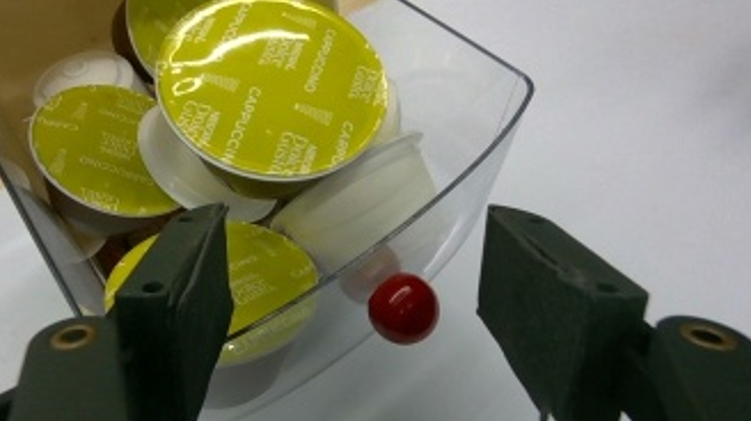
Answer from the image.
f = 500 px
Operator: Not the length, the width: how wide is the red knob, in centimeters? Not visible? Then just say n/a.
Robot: 1.6 cm.
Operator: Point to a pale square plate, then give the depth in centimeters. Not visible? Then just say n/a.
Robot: n/a
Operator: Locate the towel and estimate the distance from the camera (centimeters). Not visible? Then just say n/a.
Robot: n/a
